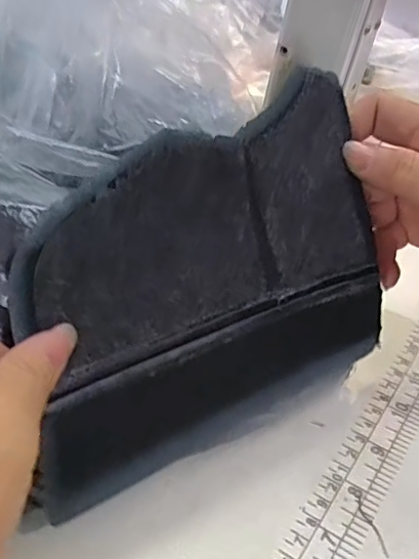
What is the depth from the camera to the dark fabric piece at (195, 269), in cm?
23.1
